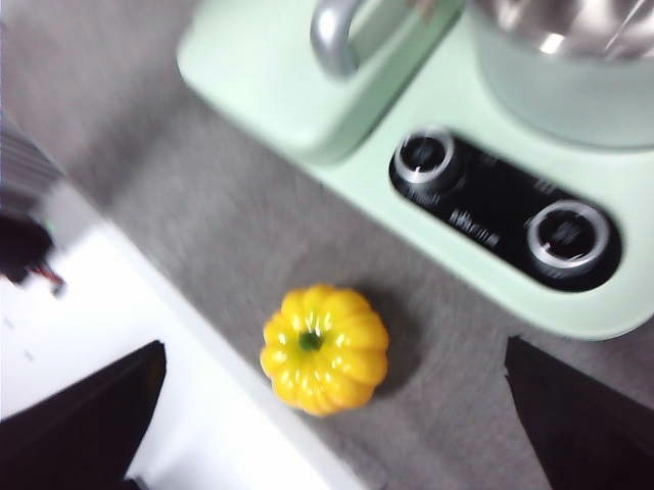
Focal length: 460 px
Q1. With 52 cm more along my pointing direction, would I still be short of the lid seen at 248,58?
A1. No.

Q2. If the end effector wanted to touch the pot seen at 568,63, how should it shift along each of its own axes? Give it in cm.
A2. 9.2 cm to the right, 7.2 cm up, 9.3 cm forward.

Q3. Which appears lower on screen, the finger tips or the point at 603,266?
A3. The finger tips.

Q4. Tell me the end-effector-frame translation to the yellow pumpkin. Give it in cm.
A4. 0.8 cm to the left, 9.0 cm down, 13.0 cm forward.

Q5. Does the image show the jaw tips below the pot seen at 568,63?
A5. Yes.

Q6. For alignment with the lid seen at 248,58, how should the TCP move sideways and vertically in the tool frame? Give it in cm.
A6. 5.8 cm to the left, 7.6 cm up.

